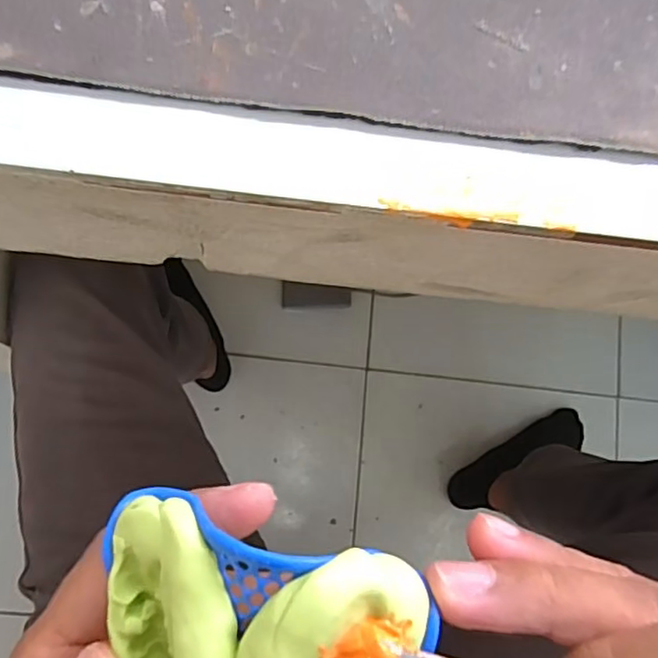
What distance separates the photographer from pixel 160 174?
16.3 cm

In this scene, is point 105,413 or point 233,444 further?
point 233,444

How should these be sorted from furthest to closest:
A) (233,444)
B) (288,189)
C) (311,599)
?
(233,444)
(288,189)
(311,599)

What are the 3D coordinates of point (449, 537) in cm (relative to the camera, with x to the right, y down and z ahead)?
(17.2, 31.0, 92.0)

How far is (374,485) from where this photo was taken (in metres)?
0.935

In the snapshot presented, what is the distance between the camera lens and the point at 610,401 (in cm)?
101.4

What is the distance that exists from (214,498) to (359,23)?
132 millimetres

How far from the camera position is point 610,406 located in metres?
1.012

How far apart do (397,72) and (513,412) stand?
2.843 feet

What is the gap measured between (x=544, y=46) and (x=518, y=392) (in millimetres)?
855

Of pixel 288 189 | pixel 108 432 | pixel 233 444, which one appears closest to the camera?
pixel 288 189

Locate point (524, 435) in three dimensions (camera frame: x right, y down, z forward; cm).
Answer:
(29.3, 16.6, 97.6)

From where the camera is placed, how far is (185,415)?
477 millimetres

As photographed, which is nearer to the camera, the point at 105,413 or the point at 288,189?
the point at 288,189

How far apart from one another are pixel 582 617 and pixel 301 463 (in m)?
0.820

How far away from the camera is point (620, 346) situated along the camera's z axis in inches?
40.57

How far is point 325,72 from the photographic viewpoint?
0.562ft

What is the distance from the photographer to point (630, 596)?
13.3 centimetres

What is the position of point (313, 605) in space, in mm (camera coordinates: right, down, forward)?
(-3, 53, 116)

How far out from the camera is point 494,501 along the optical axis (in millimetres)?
823

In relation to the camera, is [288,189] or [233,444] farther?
[233,444]

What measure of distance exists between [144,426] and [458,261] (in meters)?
0.302

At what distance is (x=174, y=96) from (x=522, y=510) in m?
0.702
